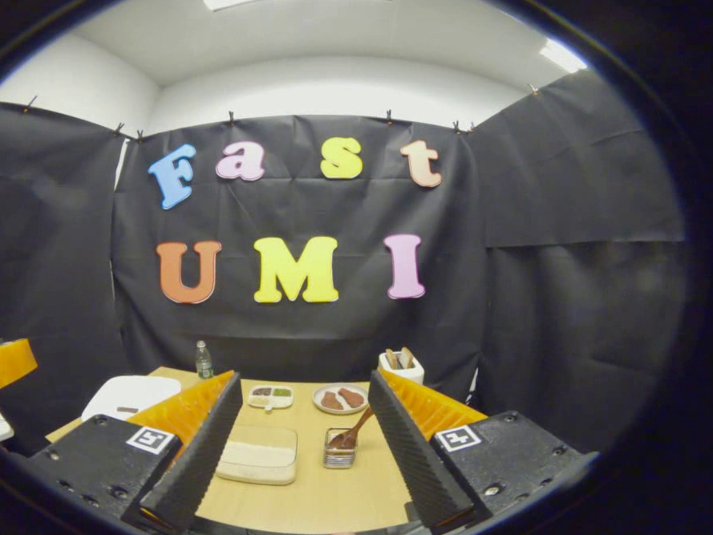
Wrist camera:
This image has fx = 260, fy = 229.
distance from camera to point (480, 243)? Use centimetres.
125.0 cm
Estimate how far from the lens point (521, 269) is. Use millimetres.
1016 mm
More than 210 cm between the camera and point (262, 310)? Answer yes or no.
No
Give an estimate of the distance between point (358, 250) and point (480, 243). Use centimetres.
65.9 cm
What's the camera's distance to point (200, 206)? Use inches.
39.8 in
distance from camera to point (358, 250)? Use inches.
45.4 in
